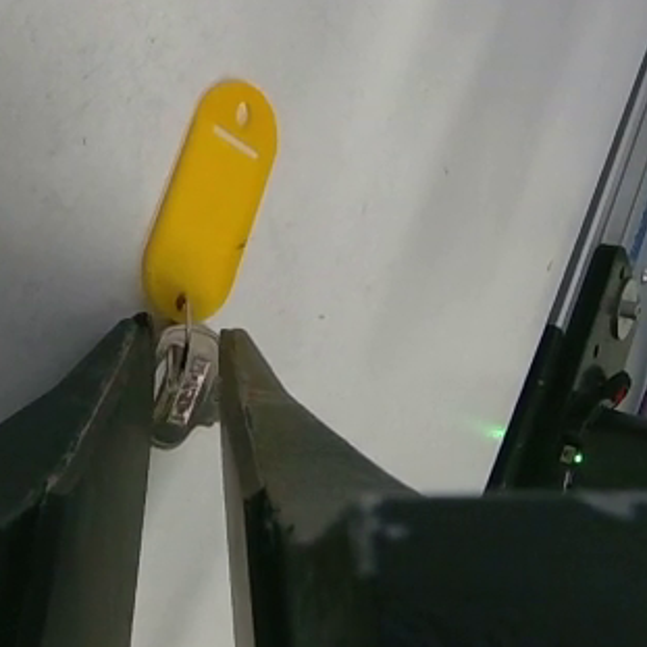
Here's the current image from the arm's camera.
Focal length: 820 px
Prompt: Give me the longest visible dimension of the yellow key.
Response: 4.9 cm

